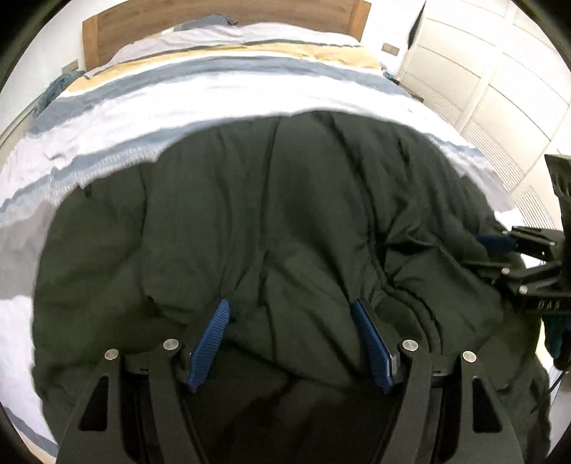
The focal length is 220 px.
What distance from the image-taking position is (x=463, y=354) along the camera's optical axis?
57mm

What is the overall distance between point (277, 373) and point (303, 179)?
105mm

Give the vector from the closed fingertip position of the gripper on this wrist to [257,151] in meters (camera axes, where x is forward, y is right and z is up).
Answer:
(0.005, -0.022, 0.095)

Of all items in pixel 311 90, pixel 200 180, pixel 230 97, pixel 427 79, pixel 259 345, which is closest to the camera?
pixel 259 345

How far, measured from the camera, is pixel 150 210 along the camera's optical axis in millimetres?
105

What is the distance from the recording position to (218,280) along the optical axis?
103 millimetres

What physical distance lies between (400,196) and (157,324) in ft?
0.555

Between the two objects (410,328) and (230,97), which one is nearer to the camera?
(410,328)

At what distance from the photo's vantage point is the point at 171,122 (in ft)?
0.888

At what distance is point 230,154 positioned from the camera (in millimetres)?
130

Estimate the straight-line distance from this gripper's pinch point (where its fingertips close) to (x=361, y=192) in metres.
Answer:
0.082

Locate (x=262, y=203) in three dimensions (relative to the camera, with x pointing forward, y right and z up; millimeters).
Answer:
(125, -16, 23)

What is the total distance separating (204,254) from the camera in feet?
0.343

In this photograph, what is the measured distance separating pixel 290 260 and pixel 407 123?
49.9cm

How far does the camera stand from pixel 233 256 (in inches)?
4.36

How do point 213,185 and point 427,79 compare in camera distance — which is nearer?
point 213,185

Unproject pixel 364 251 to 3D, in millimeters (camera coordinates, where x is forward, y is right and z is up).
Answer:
(126, 43, -4)

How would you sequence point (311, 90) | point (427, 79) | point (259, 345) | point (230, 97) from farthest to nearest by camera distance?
point (427, 79), point (311, 90), point (230, 97), point (259, 345)

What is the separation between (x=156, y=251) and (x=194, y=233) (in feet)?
0.075

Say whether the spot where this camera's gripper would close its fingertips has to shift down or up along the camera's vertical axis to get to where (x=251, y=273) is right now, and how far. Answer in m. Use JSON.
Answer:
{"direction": "up", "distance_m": 0.020}

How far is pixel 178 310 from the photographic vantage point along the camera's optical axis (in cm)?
9.0

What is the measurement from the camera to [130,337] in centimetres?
7.8

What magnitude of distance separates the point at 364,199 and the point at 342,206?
2.1 cm

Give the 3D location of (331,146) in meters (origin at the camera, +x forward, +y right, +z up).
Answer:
(0.141, 0.028, 0.067)

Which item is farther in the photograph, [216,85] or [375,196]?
[216,85]

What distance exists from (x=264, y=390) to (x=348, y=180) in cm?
12.7

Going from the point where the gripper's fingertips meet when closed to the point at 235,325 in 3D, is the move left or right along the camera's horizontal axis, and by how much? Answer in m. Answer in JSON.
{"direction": "left", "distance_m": 0.026}
